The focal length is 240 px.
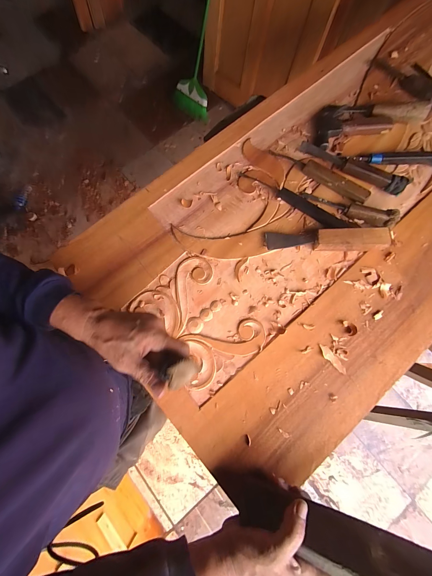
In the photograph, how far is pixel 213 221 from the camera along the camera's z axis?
48.7 centimetres

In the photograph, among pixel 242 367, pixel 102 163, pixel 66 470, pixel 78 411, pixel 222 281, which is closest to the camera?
pixel 66 470

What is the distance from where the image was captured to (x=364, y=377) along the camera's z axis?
0.405 m

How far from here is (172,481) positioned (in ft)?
3.751

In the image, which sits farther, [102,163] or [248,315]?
[102,163]

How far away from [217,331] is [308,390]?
180mm

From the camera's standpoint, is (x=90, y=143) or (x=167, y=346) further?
(x=90, y=143)

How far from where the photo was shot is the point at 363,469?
1113 millimetres

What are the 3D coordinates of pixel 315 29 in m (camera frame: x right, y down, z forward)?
(0.481, -1.250, 1.157)

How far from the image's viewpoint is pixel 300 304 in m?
0.440

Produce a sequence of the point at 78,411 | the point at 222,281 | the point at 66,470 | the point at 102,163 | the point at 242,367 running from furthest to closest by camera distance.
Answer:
the point at 102,163
the point at 222,281
the point at 242,367
the point at 78,411
the point at 66,470

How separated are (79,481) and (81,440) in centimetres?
4.9

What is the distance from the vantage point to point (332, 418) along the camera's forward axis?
388 mm

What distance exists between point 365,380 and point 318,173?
0.397 metres

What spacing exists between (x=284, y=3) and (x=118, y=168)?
4.049 ft

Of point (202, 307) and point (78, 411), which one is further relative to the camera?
point (202, 307)

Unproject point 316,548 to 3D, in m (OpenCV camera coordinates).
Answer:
(0.117, 0.303, 0.279)

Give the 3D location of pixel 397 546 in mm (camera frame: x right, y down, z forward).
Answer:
(206, 294, 273)

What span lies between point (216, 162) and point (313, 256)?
28.9cm

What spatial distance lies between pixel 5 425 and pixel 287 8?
191.3 centimetres

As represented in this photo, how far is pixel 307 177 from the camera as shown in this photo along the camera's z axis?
1.648 ft

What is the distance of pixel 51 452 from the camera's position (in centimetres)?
23.9

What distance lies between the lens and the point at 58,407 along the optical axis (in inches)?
10.41
